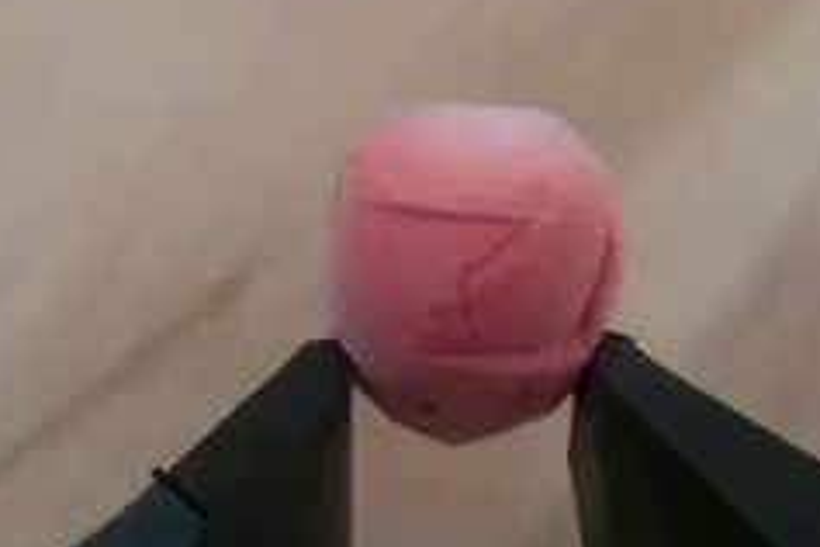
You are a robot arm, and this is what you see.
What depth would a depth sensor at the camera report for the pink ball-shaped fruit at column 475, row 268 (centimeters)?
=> about 9 cm
